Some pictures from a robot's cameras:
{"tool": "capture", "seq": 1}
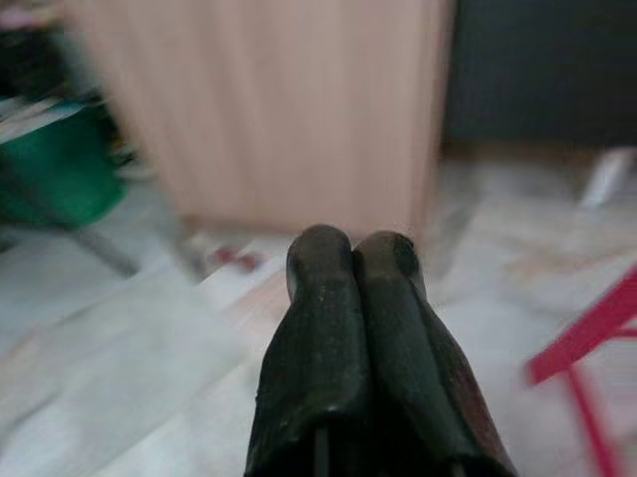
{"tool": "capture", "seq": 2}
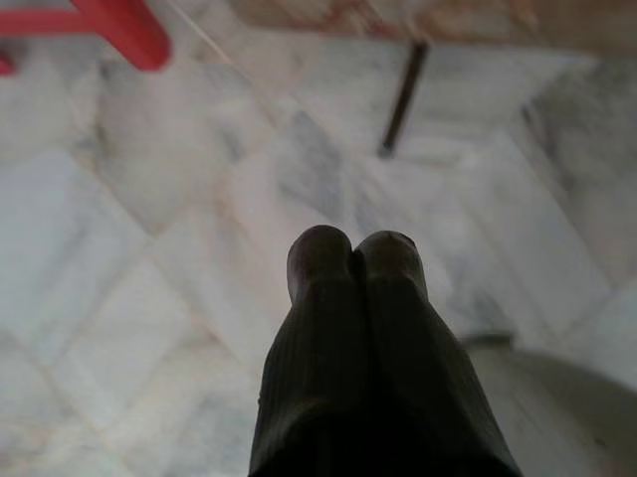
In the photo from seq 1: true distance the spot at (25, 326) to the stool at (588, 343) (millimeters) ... 1043
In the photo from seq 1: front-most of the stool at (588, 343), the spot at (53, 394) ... stool at (588, 343)
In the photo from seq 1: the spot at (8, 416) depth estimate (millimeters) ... 744
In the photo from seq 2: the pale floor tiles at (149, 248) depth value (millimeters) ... 672
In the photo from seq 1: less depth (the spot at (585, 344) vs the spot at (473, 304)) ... spot at (585, 344)
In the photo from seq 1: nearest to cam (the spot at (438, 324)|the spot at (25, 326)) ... spot at (438, 324)
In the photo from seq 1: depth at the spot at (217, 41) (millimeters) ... 576
